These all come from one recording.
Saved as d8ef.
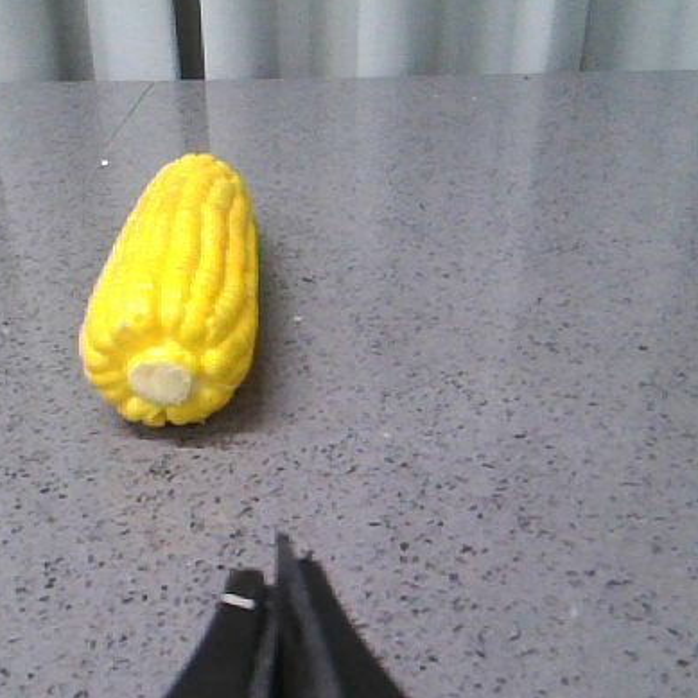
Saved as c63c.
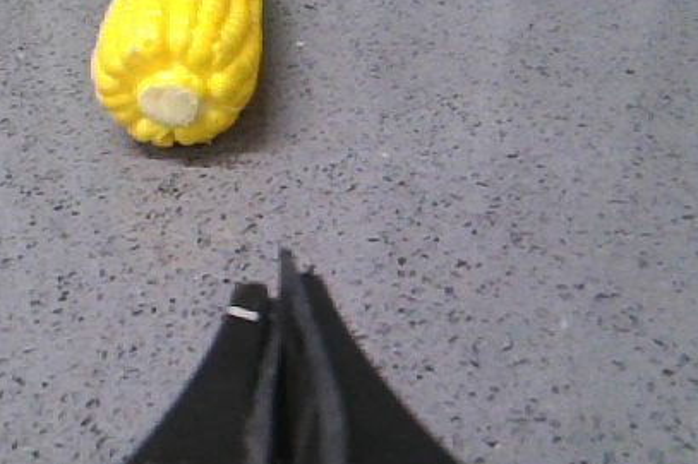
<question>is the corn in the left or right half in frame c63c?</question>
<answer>left</answer>
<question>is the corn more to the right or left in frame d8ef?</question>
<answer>left</answer>
